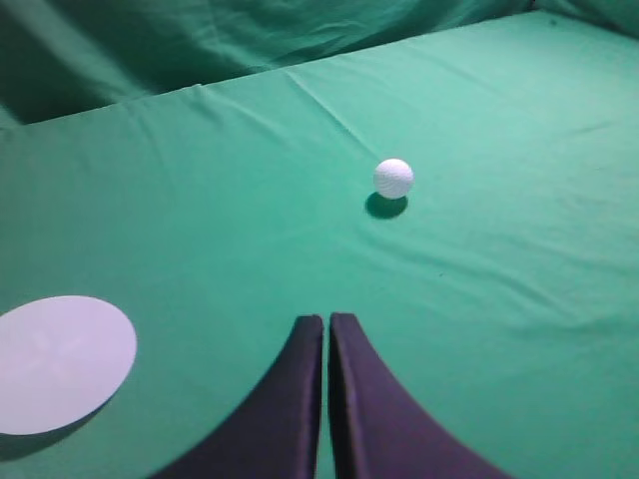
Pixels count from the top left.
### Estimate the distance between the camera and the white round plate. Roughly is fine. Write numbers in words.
thirty-seven centimetres

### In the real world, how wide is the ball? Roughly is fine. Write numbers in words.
four centimetres

